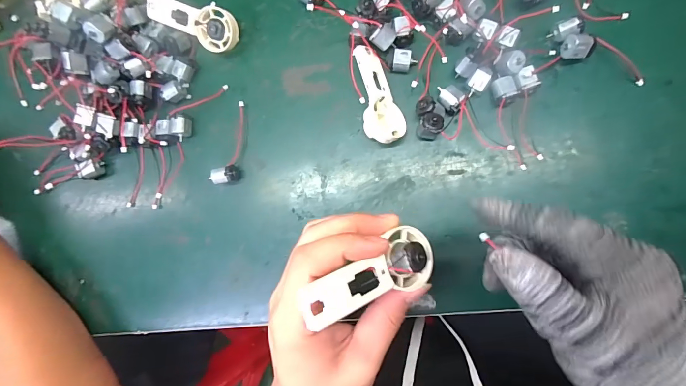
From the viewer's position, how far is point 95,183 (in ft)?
1.279

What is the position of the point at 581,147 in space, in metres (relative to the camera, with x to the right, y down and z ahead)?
(0.212, -0.041, 0.309)

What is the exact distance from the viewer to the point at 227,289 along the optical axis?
14.23 inches

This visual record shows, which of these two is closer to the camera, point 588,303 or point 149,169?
point 588,303

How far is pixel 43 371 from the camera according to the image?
1.057 ft

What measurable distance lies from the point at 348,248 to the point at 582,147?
0.812 ft

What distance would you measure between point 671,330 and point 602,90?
8.56 inches

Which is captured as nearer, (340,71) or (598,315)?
(598,315)

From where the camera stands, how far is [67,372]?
0.334 m

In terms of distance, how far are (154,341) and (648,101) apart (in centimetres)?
63.8

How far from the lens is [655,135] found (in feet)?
0.983

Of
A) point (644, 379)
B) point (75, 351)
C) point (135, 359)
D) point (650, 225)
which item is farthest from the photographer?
point (135, 359)

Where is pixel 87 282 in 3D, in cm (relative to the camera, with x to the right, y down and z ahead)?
(-27.6, 9.6, 38.4)

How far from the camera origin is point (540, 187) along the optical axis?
31.5cm

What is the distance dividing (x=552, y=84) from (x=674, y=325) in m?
0.220

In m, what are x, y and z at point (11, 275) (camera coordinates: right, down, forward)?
(-0.329, 0.082, 0.355)

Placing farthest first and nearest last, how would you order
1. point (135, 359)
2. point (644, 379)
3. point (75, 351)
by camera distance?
point (135, 359) → point (75, 351) → point (644, 379)

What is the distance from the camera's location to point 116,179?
1.282 feet

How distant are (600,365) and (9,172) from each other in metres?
0.573

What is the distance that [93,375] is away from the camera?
13.75 inches

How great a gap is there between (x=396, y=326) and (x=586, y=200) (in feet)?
0.699

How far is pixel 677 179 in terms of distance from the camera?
296 mm
